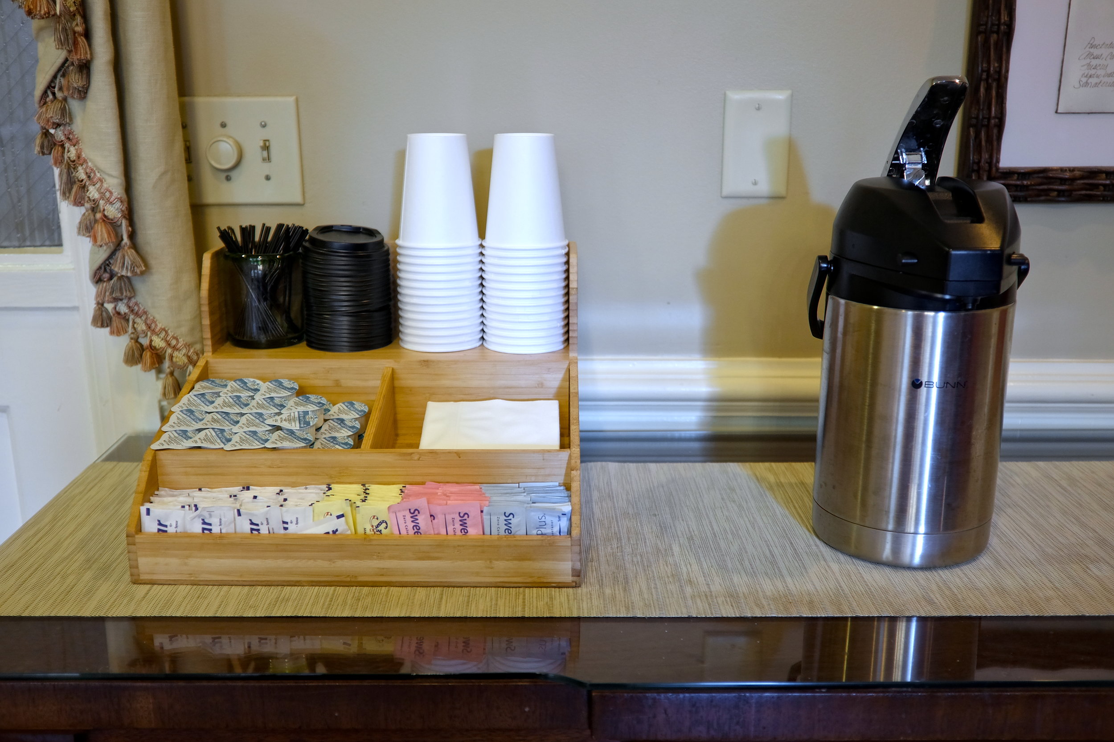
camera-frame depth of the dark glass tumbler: 46.0 in
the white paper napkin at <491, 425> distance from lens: 44.1 in
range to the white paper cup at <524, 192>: 45.0 in
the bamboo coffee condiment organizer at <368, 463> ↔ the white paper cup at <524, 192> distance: 11.9 in
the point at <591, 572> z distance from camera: 39.7 in
